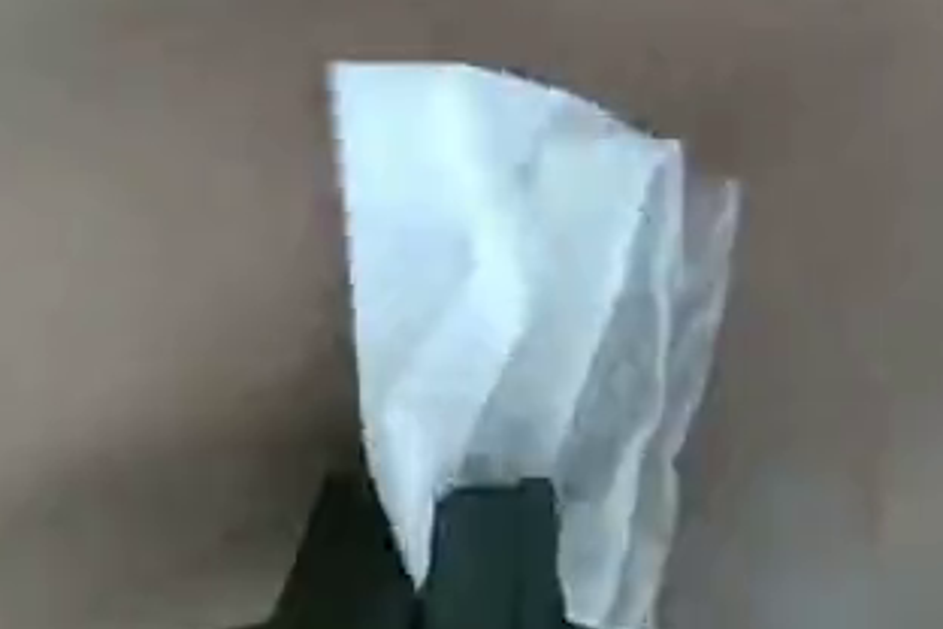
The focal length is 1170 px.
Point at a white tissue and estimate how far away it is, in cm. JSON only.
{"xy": [539, 246], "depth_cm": 15.3}
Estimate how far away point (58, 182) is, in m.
0.15
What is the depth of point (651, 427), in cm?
16.5
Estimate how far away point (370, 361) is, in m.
0.15
